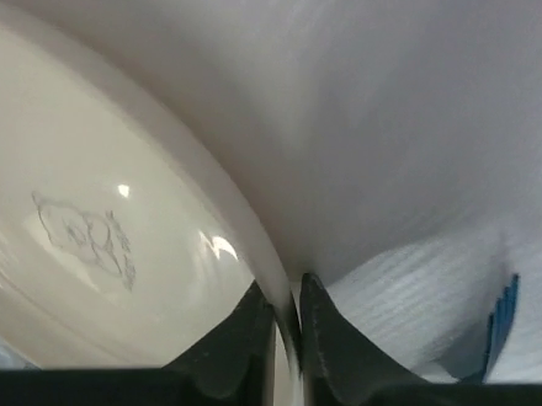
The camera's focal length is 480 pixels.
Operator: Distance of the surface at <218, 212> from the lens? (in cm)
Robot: 13.1
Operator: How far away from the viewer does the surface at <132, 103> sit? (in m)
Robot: 0.127
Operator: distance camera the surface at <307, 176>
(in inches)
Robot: 4.8
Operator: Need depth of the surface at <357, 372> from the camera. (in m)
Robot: 0.075
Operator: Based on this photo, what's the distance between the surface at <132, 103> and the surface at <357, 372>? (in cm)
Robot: 8.9
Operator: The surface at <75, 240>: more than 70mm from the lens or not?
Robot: Yes.
